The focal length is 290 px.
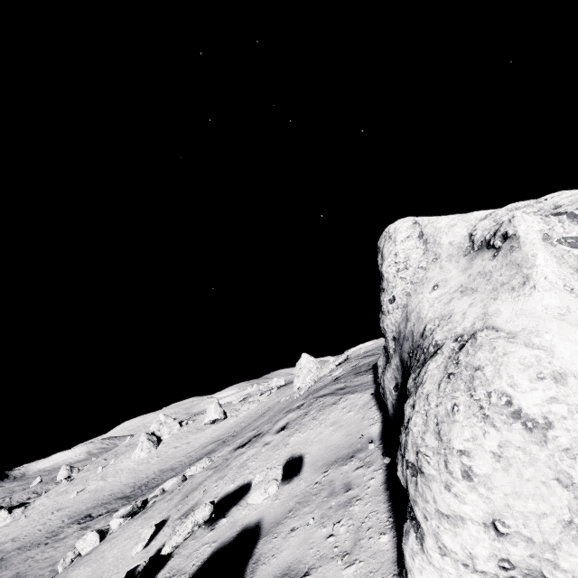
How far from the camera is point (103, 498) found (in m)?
27.1

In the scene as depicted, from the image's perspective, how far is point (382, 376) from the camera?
10.0 feet

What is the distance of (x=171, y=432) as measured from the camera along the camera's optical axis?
38.4m

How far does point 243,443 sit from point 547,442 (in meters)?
7.86

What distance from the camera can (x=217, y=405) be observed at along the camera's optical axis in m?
7.55

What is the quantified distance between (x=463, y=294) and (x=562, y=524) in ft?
3.93

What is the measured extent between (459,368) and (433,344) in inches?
14.2

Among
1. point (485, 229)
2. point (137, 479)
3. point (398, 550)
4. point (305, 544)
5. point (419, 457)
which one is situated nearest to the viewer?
point (419, 457)

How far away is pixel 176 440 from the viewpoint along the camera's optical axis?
36125 mm

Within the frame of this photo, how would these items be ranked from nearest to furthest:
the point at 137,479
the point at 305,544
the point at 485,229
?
the point at 485,229, the point at 305,544, the point at 137,479

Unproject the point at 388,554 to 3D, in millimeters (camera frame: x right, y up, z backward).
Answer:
(818, -2180, -2369)

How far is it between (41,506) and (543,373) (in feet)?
154

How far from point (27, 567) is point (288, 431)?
2293 centimetres

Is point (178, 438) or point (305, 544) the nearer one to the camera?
point (305, 544)

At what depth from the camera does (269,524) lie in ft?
12.8

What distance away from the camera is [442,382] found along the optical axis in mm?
1470

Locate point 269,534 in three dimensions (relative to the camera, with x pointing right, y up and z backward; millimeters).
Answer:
(-247, -3114, -3670)

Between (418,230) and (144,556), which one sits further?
(144,556)

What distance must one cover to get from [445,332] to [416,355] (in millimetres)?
356

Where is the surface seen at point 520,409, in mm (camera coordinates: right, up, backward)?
(916, -477, -1143)

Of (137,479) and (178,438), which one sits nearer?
(137,479)

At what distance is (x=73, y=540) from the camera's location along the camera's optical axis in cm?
1836

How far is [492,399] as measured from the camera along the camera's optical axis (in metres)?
1.21
